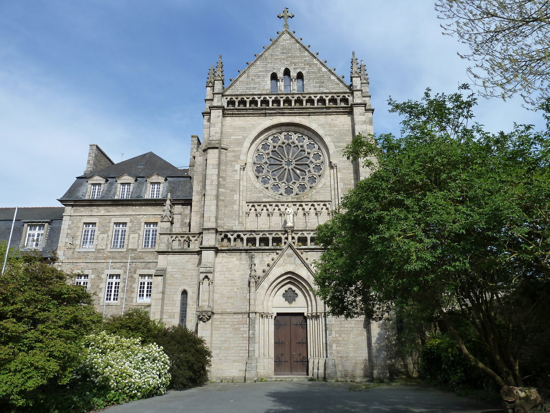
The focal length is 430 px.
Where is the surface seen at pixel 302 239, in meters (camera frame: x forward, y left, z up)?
(19.52, -1.25, -1.49)

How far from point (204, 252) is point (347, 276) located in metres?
9.24

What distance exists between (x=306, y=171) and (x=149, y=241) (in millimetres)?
9511

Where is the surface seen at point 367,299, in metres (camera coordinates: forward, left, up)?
(11.77, -2.57, -2.56)

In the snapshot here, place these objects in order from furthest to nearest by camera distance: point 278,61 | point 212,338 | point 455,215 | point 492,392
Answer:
point 278,61 > point 212,338 > point 492,392 > point 455,215

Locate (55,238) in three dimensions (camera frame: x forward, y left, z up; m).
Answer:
(24.50, 12.63, -1.83)

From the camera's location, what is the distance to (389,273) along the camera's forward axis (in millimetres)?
8836

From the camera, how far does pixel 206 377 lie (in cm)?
1700

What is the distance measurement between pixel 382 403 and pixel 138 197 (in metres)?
17.8

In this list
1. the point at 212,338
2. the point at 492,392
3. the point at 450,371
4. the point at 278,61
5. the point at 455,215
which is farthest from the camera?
the point at 278,61

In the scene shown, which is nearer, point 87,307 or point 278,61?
point 87,307

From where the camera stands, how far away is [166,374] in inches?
566

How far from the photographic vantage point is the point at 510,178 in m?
7.78

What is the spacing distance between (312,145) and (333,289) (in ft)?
37.2

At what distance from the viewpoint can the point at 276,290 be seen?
735 inches

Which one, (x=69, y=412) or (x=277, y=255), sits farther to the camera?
(x=277, y=255)

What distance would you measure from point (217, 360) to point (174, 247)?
530cm

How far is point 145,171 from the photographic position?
26125mm

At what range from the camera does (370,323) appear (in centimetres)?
1764

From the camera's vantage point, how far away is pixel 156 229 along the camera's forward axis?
23.9 metres

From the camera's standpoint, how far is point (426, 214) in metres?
8.41

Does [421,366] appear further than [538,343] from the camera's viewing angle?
Yes

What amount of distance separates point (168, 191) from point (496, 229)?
2007cm
